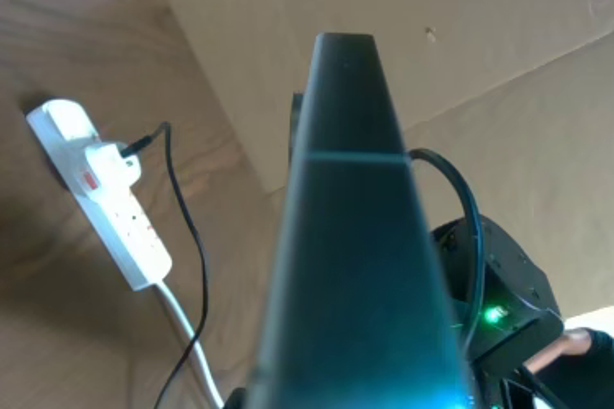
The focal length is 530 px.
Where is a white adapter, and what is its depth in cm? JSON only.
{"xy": [100, 175], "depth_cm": 50.8}
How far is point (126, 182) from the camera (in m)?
0.537
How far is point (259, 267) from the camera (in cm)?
84.7
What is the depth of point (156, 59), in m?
0.773
